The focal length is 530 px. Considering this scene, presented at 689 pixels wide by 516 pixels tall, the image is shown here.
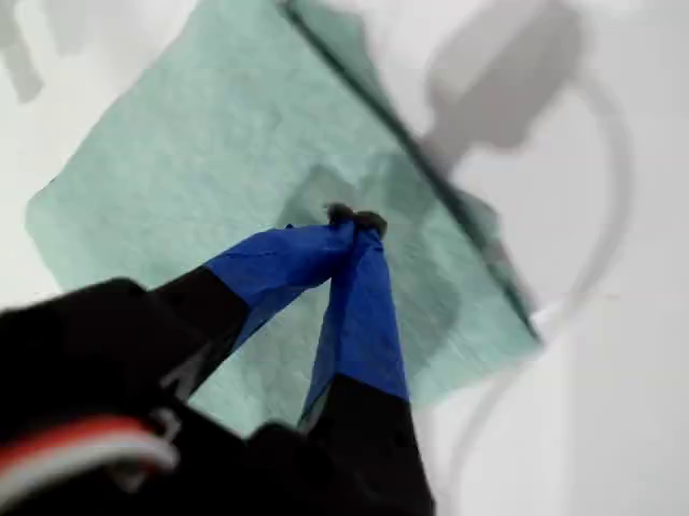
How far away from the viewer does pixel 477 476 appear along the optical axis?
22.7 centimetres

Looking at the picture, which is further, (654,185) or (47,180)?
(47,180)

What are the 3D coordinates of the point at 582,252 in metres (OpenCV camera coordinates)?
(0.093, -0.002, 0.203)

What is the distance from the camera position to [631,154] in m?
0.192

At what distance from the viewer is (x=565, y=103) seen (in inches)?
7.69

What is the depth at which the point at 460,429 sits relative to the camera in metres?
0.226

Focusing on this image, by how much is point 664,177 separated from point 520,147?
51mm

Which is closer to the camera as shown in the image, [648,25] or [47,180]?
[648,25]

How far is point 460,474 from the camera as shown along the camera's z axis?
0.229m

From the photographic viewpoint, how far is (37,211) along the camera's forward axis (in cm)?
27.5

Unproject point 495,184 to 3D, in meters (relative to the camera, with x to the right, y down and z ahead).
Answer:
(0.061, -0.029, 0.207)

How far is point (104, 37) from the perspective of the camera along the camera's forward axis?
0.253 metres

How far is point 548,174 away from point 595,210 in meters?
0.022

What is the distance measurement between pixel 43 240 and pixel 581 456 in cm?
27.4

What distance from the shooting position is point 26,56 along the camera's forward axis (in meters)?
0.267

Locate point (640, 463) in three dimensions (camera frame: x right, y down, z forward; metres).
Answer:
(0.118, 0.081, 0.209)

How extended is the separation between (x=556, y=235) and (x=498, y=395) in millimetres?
70

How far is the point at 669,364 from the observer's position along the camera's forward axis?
201 millimetres

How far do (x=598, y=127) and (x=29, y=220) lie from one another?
27.0 cm

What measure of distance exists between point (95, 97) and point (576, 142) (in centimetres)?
21.8
